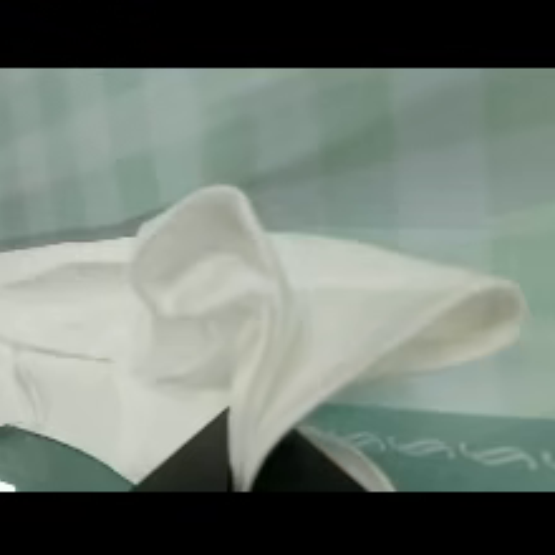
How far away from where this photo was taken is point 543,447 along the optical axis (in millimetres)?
249

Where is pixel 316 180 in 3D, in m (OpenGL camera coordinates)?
(0.019, 0.049, -0.296)

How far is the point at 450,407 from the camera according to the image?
0.27m

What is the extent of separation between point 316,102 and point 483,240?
0.10 meters

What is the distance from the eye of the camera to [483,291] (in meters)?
0.25

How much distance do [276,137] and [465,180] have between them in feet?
0.33

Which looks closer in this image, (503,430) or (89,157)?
(503,430)

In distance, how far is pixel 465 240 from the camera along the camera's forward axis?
0.26 metres

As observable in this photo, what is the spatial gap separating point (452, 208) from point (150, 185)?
0.641 ft

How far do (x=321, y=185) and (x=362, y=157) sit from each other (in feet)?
0.09

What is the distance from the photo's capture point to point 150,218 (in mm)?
373

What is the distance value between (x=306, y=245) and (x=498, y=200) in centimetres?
9.2

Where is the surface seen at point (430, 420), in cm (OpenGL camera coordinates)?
(7.3, -6.8, -27.8)

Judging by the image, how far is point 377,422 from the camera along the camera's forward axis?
11.55 inches

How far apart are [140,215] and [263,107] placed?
0.395 feet

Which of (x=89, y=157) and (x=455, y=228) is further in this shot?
(x=89, y=157)

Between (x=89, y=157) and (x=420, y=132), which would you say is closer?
(x=420, y=132)

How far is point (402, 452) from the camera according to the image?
287 millimetres

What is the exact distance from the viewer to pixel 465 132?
24.9 centimetres

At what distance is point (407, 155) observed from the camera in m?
0.27

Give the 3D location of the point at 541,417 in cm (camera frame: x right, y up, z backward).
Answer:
(11.1, -5.9, -24.9)
